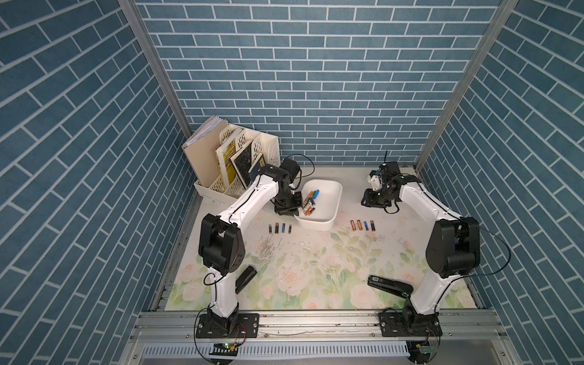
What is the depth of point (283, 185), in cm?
65.3
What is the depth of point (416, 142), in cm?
115.3
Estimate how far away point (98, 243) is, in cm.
61.5
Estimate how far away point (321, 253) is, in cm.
92.0
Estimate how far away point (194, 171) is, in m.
0.970
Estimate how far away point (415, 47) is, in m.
0.819
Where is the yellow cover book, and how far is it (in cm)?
(223, 153), 91.6 cm
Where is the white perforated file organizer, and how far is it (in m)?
(227, 183), 1.056 m
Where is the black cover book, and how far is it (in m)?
(241, 160), 0.995 m
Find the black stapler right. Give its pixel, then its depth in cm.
(404, 289), 79.4 cm
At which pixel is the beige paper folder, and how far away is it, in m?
(200, 148), 0.912 m
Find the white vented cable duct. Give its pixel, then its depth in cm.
(148, 350), 71.1 cm
